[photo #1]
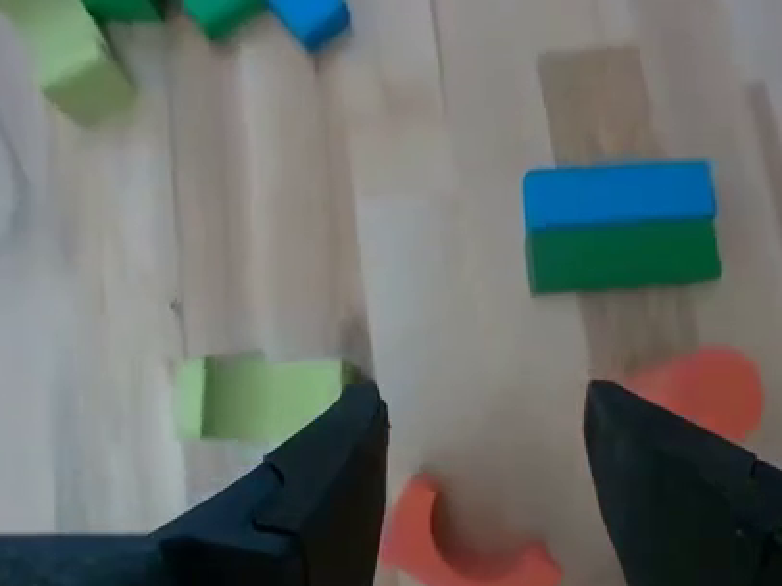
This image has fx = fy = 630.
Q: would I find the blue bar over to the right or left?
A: right
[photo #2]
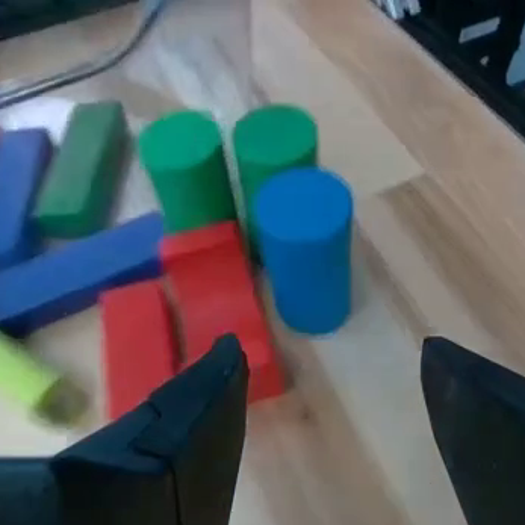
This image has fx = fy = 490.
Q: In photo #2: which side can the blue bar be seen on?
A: left
